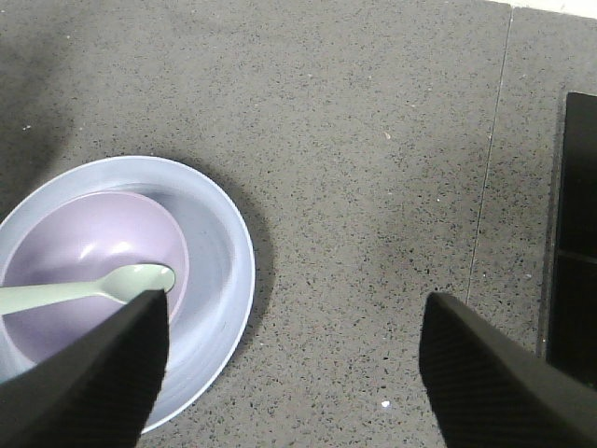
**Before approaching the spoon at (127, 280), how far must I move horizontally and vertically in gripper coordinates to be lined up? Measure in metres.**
Move 0.132m to the left and 0.110m down.

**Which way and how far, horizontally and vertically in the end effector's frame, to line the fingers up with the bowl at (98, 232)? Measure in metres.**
Shift 0.163m to the left and 0.084m down.

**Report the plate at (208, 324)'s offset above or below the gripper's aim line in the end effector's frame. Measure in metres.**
Go 0.143m down.

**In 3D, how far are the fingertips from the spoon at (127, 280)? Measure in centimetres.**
Around 27.6cm, I'd say.

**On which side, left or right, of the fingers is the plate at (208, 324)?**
Looks like left.

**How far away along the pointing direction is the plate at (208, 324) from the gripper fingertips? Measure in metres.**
Close to 0.204m.

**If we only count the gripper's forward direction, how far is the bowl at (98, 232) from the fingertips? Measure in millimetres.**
Something like 249mm.

